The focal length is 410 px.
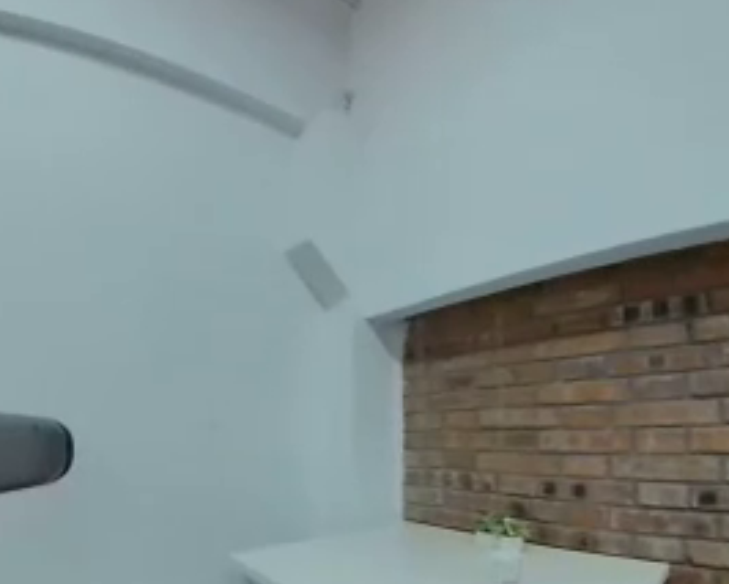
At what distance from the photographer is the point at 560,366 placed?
3.178ft

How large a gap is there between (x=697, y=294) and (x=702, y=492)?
419 mm

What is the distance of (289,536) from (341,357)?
0.583 m

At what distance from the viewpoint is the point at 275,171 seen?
147.1 centimetres

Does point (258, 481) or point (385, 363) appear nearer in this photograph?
point (258, 481)

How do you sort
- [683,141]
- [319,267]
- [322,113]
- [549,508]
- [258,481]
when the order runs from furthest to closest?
1. [322,113]
2. [319,267]
3. [258,481]
4. [549,508]
5. [683,141]

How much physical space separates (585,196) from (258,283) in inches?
36.61

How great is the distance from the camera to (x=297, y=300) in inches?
54.13

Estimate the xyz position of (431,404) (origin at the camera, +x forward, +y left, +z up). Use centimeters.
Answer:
(123.9, -21.1, -34.3)

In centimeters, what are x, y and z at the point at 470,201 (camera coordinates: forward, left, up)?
(113.4, -28.2, 25.0)

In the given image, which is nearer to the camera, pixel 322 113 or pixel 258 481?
pixel 258 481

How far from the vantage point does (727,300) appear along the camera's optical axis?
723 mm

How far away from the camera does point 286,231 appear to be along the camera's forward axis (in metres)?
1.424

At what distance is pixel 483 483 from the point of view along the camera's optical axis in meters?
1.016

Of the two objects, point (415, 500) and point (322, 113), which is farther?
point (322, 113)

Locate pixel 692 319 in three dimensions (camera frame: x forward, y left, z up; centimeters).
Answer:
(76.9, -70.3, -2.1)

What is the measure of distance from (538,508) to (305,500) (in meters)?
0.696

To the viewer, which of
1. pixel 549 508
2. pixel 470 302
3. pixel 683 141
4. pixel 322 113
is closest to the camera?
pixel 683 141

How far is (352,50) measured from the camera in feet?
6.166

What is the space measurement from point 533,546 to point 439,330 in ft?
2.277

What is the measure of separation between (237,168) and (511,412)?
113.6 cm

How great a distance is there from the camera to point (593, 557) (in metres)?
0.720

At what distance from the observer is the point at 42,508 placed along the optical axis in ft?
2.342
